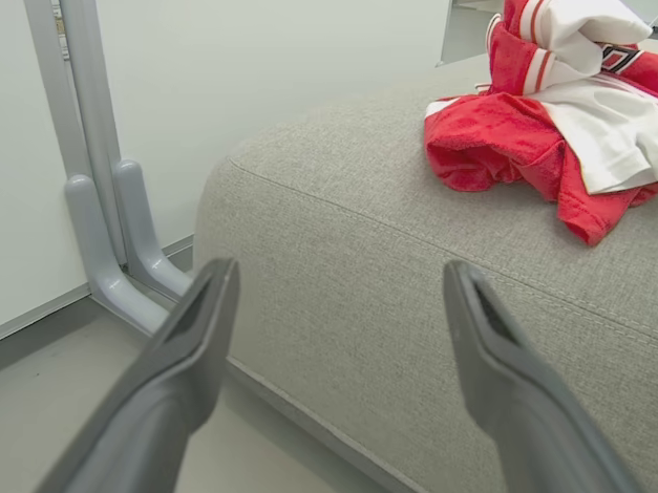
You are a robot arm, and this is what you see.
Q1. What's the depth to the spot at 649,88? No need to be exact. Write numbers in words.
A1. Thirty-eight centimetres

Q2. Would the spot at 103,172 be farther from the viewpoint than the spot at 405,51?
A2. No

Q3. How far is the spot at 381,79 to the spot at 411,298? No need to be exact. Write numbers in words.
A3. Eighty-nine centimetres

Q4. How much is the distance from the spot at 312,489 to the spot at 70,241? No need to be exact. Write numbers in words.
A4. Forty-four centimetres

